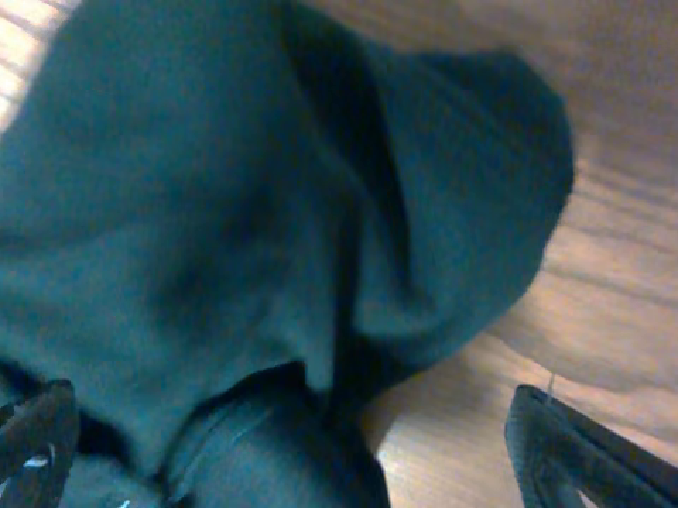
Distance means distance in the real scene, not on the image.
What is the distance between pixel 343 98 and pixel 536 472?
11.9 cm

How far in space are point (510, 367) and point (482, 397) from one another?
17mm

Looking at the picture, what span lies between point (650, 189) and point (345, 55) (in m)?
0.113

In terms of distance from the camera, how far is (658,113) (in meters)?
0.159

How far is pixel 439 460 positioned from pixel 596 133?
5.62 inches

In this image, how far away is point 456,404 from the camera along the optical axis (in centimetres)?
19.5

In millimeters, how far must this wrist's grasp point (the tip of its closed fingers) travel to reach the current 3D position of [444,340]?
97

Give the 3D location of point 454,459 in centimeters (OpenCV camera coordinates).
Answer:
(4.9, 8.8, 20.2)

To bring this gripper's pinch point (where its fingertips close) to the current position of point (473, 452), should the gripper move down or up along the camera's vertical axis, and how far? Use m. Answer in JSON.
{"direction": "down", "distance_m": 0.050}

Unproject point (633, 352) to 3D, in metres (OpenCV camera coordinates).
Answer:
(0.109, 0.037, 0.181)

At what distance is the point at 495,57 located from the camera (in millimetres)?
158

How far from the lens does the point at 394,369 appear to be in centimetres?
18.5

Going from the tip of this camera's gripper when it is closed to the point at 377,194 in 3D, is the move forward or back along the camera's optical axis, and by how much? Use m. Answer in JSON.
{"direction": "forward", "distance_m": 0.066}

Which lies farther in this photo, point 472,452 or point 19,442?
point 472,452

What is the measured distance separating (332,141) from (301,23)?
1.61 inches

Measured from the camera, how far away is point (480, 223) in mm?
161

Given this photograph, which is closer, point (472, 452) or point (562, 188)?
point (562, 188)

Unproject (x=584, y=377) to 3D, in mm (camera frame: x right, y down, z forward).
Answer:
(94, 48, 186)

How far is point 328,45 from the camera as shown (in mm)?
153

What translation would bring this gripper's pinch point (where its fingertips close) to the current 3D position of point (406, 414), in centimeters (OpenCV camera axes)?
(3.8, 3.4, 10.4)

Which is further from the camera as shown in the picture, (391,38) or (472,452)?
(472,452)

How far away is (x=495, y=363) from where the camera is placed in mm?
188

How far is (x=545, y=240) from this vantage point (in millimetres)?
171

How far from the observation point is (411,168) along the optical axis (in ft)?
0.517

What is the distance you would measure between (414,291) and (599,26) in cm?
10.4

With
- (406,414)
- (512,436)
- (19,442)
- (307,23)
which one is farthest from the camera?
(406,414)

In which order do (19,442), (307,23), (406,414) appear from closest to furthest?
(19,442), (307,23), (406,414)
